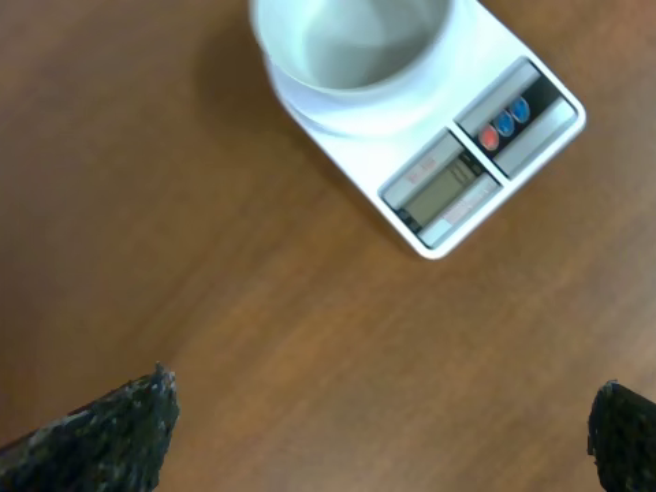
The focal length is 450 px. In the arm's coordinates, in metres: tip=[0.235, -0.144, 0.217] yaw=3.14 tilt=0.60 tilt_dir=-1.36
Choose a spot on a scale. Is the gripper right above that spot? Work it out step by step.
Scale: at (458, 138)
Where the gripper would land: (433, 333)
Error right in the image ≈ 0.020 m
Error up in the image ≈ 0.135 m
Image right, in the arm's axes = (cos(yaw), sin(yaw)) = (cos(3.14), sin(3.14)) = (-1.000, 0.002)
Image up, in the arm's axes = (-sin(yaw), cos(yaw)) = (-0.002, -1.000)
Move = error right × image right + error up × image up = 0.020 × (-1.000, 0.002) + 0.135 × (-0.002, -1.000) = (-0.020, -0.135) m
New position = tip + move = (0.235, -0.144) + (-0.020, -0.135) = (0.215, -0.279) m
Distance to move = √((-0.020)² + (-0.135)²) = 0.136 m
Lined up (within 0.02 m)? 0.136 ≥ 0.02, so no
